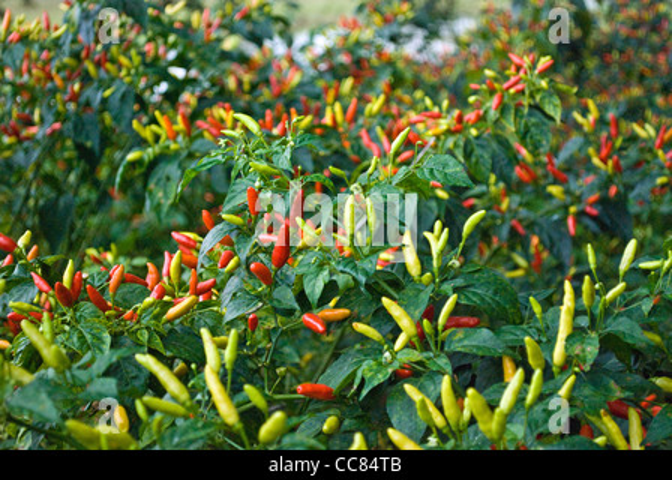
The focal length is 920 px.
Query: Quick check: the green leaf at (408, 405) wider than 5.2 cm? Answer yes or no.
Result: no
Query: How wide does the hand have to open to take the red chili pepper at (281, 248) in cm?
Result: 0.9 cm
Query: What width must the gripper clear to close on the ripening chili pepper at (564, 326) in cm?
Result: 0.7 cm
Query: Estimate the camera's range to the red chili pepper at (281, 248). [cm]
Result: 59.4 cm
